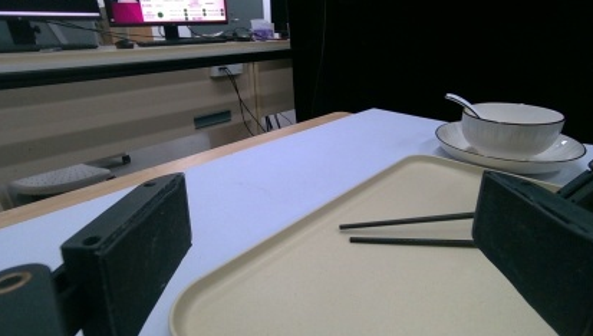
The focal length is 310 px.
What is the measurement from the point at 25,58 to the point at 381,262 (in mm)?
1191

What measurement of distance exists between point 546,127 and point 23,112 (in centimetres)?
144.6

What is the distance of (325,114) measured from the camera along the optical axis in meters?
1.405

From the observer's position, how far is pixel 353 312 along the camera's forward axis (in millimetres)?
208

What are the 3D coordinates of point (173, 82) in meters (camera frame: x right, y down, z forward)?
(-0.539, -0.374, 1.351)

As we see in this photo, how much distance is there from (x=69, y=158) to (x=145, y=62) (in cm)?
51.2

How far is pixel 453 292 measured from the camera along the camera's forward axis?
222mm

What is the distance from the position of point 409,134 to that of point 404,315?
1.332ft

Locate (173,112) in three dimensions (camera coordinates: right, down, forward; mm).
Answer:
(-558, -250, 1400)

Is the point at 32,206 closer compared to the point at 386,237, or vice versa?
the point at 386,237

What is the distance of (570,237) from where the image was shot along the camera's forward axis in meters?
0.061

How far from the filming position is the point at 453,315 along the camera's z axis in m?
0.203

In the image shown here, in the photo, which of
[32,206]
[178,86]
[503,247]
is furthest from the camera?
[178,86]

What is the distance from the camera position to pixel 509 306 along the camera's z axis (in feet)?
0.684

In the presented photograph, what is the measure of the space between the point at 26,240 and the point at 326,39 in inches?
47.03

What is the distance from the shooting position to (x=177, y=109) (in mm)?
1406

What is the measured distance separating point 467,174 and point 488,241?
1.140 ft

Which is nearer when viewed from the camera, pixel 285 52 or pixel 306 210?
pixel 306 210

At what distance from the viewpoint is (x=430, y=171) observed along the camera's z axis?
0.405 m

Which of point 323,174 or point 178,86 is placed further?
point 178,86

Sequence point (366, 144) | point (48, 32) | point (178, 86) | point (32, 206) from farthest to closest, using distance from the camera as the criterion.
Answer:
point (48, 32) → point (178, 86) → point (366, 144) → point (32, 206)

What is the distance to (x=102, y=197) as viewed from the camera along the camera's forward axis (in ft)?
1.222

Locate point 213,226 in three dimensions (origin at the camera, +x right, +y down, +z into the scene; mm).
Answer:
(-83, 58, 311)
